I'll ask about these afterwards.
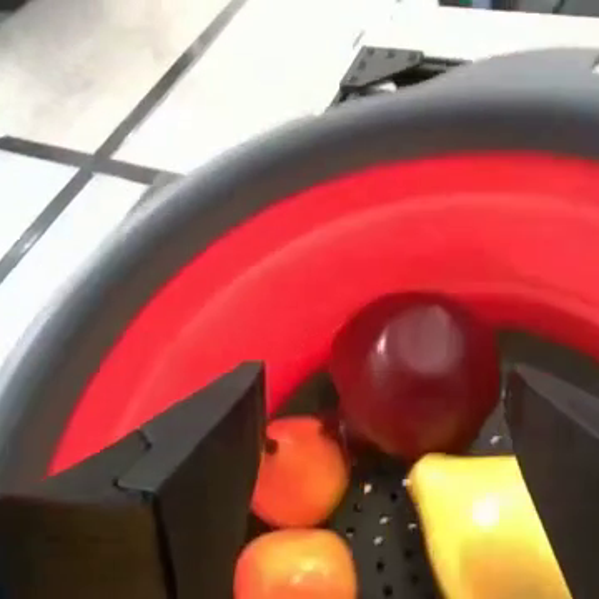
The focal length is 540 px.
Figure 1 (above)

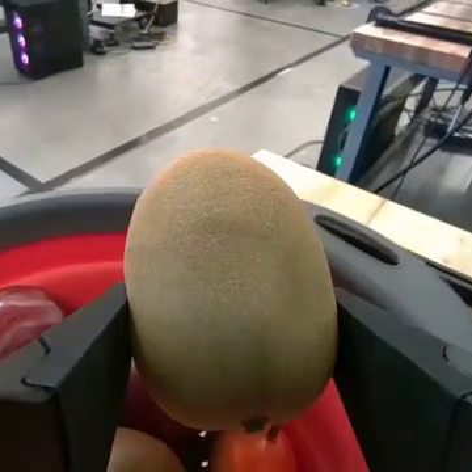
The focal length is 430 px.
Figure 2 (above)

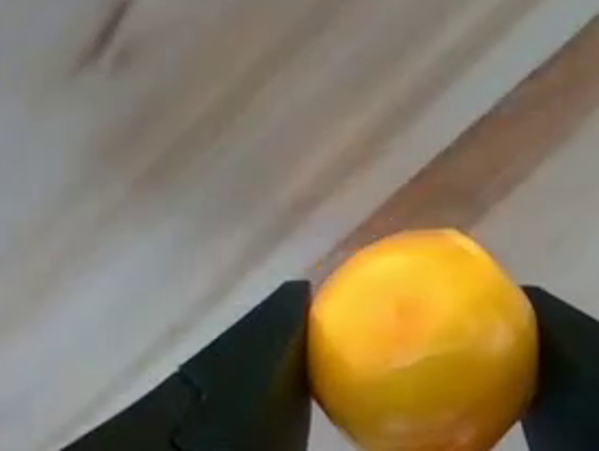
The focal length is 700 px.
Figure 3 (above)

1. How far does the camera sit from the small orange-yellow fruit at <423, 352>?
8.2 centimetres
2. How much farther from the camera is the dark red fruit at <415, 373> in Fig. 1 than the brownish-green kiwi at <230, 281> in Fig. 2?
5.6 centimetres
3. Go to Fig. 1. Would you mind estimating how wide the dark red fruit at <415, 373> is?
4.6 centimetres
